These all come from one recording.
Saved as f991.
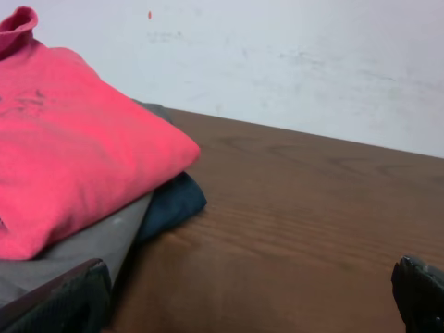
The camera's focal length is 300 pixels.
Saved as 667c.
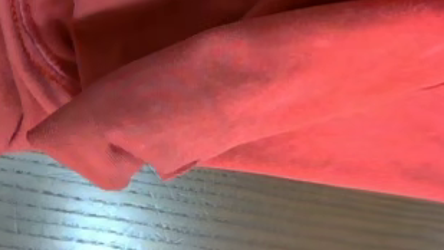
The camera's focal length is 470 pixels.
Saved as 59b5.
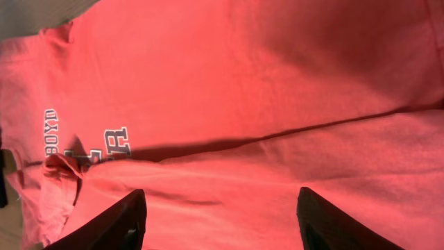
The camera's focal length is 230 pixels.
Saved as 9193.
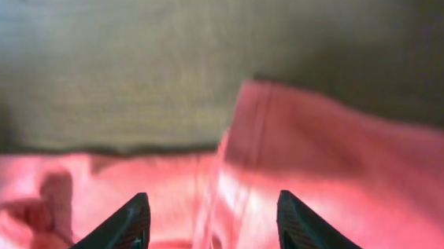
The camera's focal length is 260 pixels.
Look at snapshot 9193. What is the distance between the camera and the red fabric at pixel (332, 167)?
14.3 cm.
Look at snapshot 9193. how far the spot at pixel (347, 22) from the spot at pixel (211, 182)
12.9 cm.
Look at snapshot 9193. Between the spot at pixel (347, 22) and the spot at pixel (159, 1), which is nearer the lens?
The spot at pixel (347, 22).
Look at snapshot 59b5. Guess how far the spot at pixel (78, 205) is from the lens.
37.0 cm.
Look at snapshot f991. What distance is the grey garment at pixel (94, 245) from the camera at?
22.2 cm.
